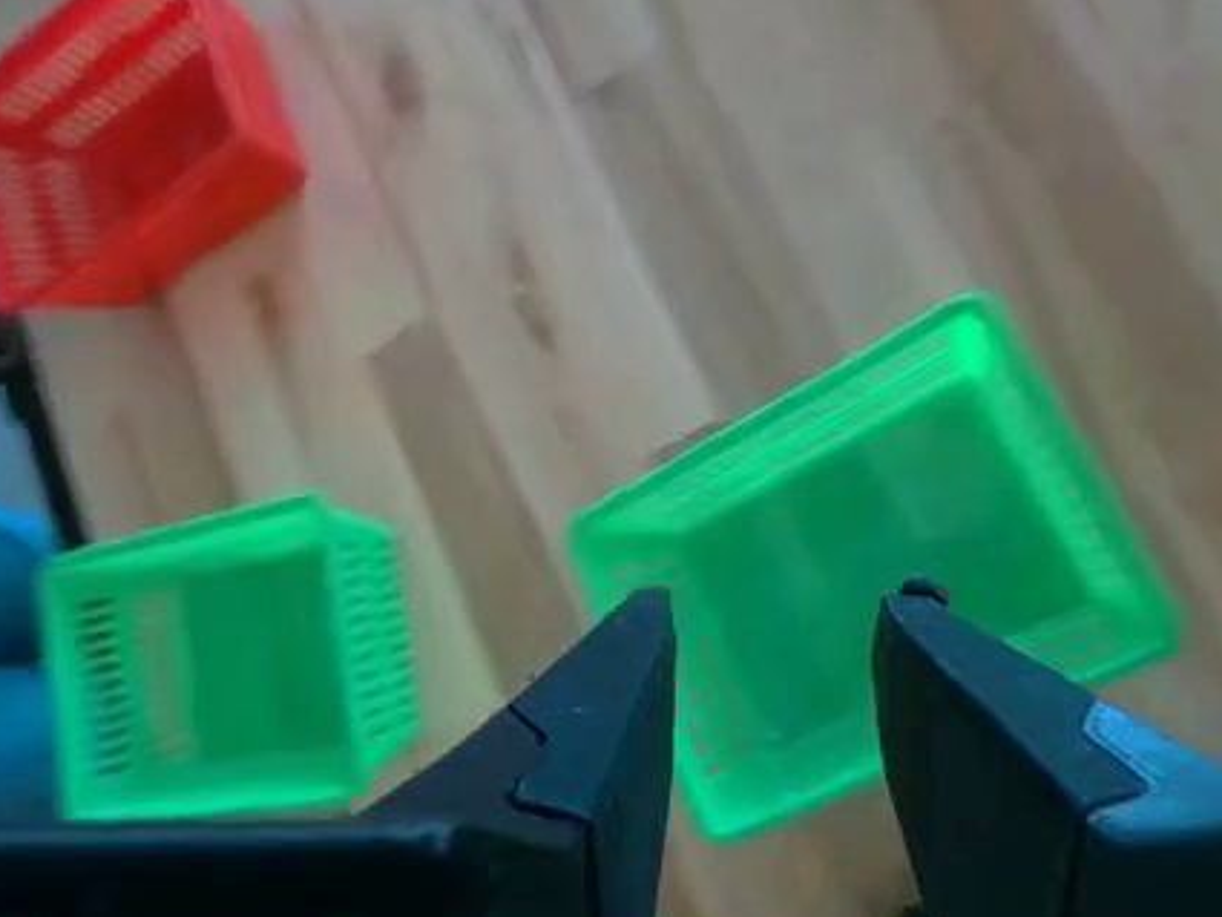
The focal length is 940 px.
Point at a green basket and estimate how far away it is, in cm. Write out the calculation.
Location: (222, 622)
Edges: (54, 684), (408, 642)
Size in pixels = sqrt((408 - 54)^2 + (684 - 642)^2) = 356 px
Physical size: about 15.3 cm
Depth = focal length * physical size / size in pixels = 940 * 15.3 / 356 = 40.4 cm
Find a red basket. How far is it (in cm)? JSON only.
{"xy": [119, 142], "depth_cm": 46.4}
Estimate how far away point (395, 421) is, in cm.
40.0
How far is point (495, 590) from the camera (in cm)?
37.9
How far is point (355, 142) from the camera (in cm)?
41.7
